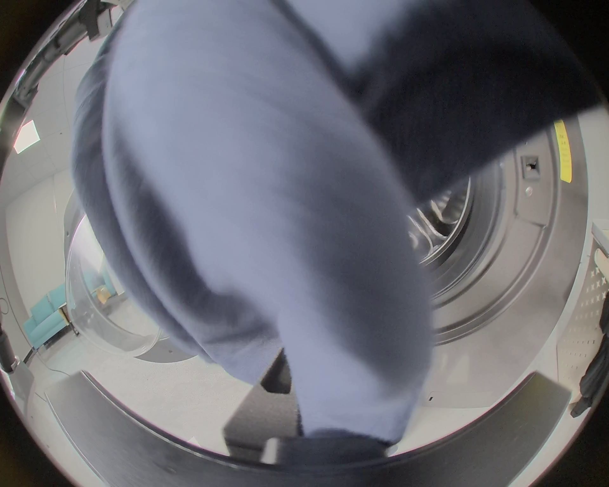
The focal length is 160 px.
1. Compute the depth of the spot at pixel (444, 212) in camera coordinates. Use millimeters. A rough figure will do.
339
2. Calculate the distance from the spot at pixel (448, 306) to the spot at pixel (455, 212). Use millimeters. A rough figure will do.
320
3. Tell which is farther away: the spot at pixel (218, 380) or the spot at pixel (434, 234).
spot at pixel (218, 380)
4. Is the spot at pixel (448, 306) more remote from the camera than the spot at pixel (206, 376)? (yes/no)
No
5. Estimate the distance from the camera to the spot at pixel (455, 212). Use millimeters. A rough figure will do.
328
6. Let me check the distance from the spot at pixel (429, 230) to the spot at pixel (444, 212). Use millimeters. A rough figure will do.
61
